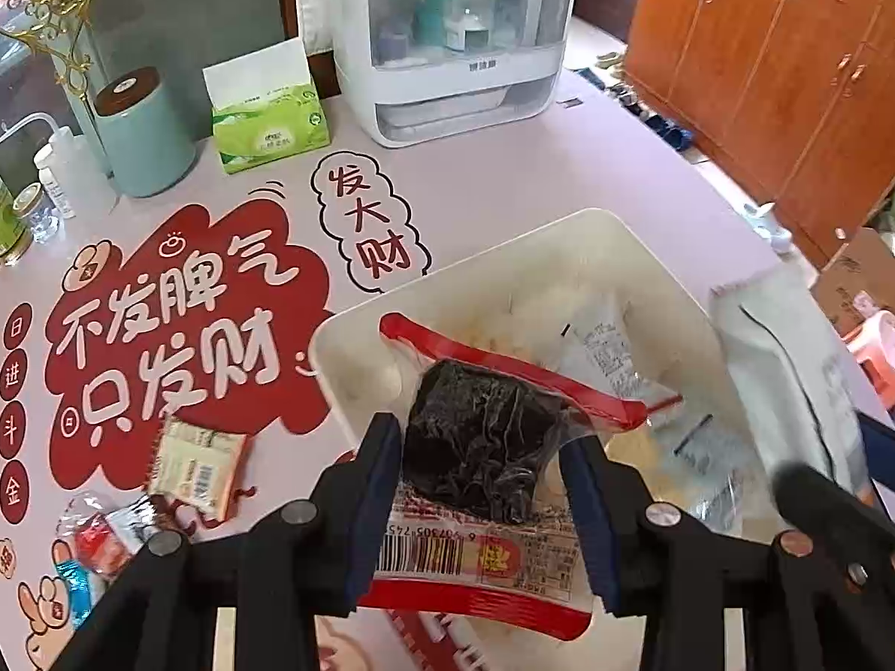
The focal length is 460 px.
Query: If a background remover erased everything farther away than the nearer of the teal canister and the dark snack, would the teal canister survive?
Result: No
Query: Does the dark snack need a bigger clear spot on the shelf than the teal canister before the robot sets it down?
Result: No
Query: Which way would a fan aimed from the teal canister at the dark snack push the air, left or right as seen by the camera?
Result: Right
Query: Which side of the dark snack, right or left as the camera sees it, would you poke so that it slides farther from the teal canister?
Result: Left
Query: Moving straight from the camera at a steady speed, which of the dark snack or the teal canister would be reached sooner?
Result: The dark snack
